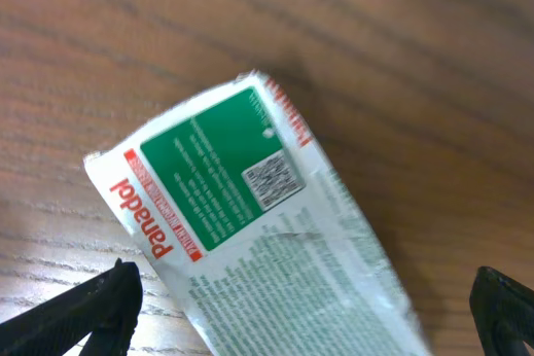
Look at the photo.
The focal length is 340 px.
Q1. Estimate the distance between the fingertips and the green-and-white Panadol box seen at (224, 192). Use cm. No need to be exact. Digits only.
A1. 4

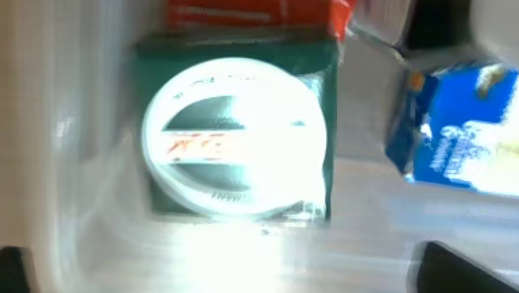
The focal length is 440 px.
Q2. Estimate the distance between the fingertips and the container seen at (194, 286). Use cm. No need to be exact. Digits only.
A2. 16

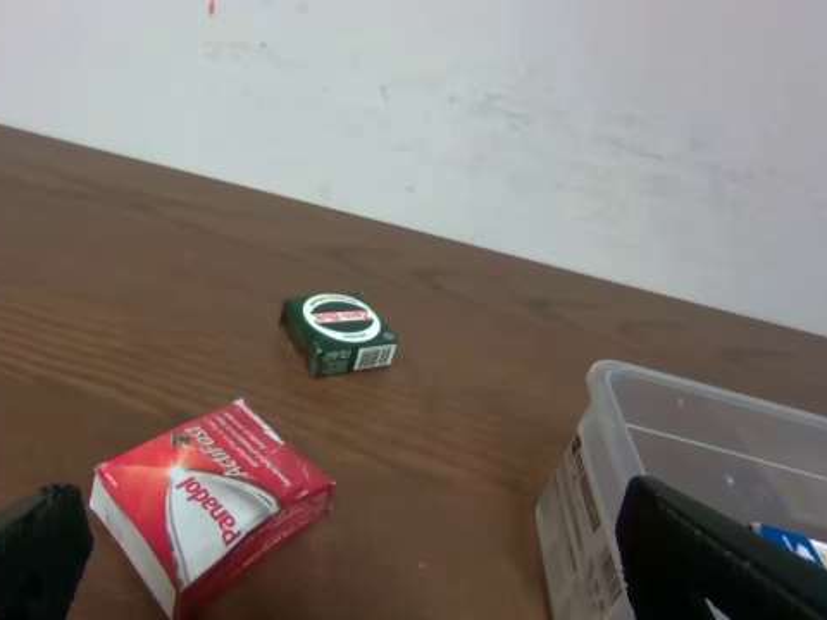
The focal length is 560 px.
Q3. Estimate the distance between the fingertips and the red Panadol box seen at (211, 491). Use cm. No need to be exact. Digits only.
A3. 16

